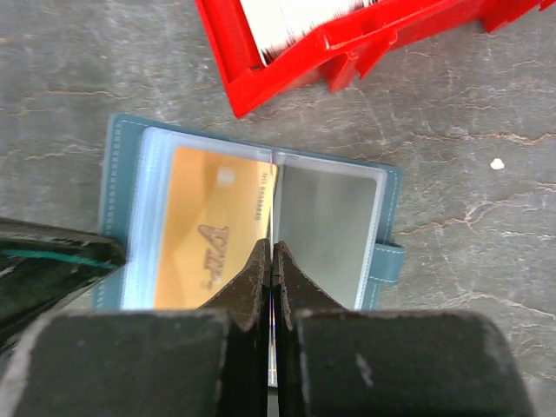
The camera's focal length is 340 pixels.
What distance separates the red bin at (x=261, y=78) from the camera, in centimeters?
13.9

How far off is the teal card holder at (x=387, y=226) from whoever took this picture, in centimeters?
19.3

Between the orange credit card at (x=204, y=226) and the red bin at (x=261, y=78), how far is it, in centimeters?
7.2

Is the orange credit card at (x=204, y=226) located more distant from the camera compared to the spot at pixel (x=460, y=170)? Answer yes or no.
no

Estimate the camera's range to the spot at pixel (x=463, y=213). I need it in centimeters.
19.4

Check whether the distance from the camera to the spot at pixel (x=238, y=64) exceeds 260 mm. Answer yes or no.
no

